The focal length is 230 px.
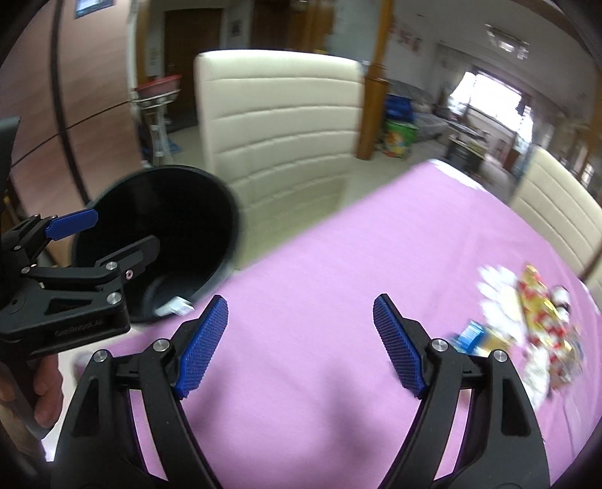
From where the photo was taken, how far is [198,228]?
0.344 meters

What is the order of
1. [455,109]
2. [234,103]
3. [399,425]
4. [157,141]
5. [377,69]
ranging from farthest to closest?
[455,109], [377,69], [157,141], [234,103], [399,425]

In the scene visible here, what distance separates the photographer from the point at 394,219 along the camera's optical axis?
302mm

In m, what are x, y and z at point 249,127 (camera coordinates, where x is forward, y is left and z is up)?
(0.374, 0.091, 0.206)

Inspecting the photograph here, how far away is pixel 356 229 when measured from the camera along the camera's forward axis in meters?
0.279

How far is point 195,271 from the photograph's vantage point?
1.370 ft

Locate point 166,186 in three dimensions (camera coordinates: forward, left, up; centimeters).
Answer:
(29.3, 19.4, 8.2)

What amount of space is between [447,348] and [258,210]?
480mm

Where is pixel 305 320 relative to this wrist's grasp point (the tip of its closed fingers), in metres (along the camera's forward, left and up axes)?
(0.060, -0.004, -0.029)

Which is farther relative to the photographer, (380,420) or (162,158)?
(162,158)

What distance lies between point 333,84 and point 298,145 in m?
0.170

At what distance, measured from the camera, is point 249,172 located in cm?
43.0

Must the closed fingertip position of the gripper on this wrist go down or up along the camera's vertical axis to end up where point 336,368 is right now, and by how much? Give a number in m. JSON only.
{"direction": "down", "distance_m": 0.061}

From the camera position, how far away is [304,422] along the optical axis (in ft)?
0.420

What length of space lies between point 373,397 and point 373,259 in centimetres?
14.4

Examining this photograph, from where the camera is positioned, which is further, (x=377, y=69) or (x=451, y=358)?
(x=377, y=69)

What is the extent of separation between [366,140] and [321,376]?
92.32 inches

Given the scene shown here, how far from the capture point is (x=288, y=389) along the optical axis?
0.146 m

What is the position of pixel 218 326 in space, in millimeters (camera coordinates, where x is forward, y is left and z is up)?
(103, 39, -41)

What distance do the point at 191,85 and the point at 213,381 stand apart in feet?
13.863

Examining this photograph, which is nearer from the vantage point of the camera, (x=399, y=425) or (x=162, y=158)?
(x=399, y=425)

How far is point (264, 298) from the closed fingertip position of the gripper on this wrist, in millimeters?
80

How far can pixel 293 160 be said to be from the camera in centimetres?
49.4

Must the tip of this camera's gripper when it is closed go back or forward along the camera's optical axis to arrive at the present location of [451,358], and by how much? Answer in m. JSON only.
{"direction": "back", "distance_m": 0.069}

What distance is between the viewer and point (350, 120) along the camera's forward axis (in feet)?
1.696

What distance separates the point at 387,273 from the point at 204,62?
404mm

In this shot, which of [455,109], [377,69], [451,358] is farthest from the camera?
[455,109]
